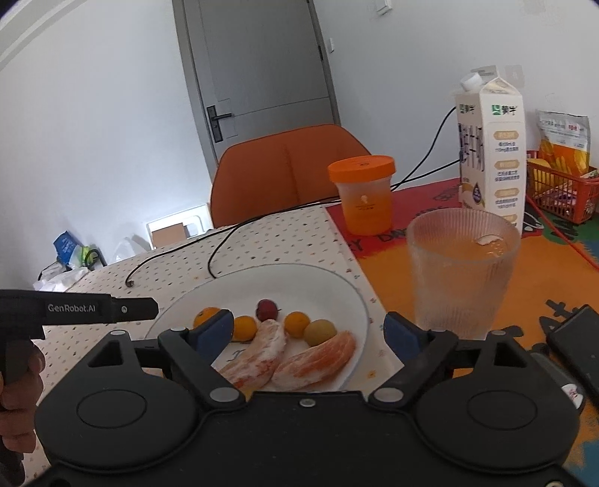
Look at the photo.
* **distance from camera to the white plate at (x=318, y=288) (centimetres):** 27
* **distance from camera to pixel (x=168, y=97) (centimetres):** 140
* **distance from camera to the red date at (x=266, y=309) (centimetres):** 26
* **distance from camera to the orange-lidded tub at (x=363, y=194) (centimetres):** 39
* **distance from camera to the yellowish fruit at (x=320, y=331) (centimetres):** 22
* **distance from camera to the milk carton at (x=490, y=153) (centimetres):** 26
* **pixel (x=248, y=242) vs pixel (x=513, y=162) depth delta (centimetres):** 21
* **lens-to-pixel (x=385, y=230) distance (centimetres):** 42
